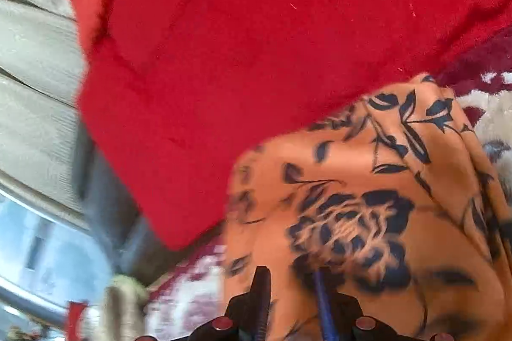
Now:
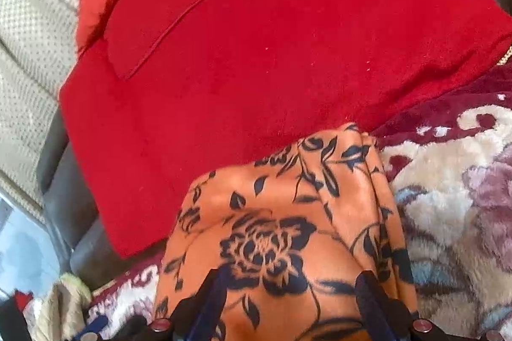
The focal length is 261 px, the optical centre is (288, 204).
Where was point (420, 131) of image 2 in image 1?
[485, 78]
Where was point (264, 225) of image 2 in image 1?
[343, 204]
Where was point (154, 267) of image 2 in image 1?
[210, 257]
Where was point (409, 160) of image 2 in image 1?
[482, 112]
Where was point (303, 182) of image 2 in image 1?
[382, 147]
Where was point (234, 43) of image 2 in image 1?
[256, 7]
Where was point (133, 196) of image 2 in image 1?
[176, 187]
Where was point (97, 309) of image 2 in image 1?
[153, 306]
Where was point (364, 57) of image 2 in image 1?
[407, 2]
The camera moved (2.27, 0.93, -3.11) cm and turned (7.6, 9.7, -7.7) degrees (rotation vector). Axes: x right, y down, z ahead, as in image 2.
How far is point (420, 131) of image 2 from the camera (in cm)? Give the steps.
Same point in image 1: (485, 78)
Lens distortion: too large to triangulate
Estimated depth ~ 22.8 cm
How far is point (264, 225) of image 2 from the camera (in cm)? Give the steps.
Same point in image 1: (343, 204)
Lens distortion: small
With the camera's turn undone = (343, 204) rotated by (-7.6, -9.7, 7.7) degrees = (296, 243)
Disparity in x = 296 - 264 = 32 px
Pixels from centre = 296 - 288 = 8 px
Depth = (focal length * move right - pixels from centre * move ahead) / disparity = (261 * 2.27 - 8 * (-3.11)) / 32 = (592.47 - (-24.88)) / 32 = 617.35 / 32 = 19.3 cm
